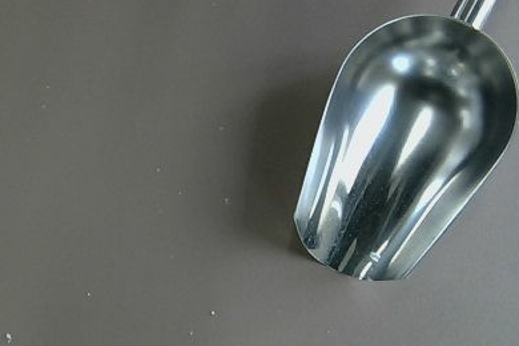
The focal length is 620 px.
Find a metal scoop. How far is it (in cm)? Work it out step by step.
Position in the image: (421, 107)
Endpoints: (361, 40), (517, 102)
Apparent span = √((517 - 361)² + (102 - 40)²) = 168 px
Real span ≈ 8.7 cm
Distance = focal length · real span / apparent span = 620 · 8.7 / 168 = 32.1 cm
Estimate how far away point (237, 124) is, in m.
0.36
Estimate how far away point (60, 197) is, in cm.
35.1
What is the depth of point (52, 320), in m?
0.34
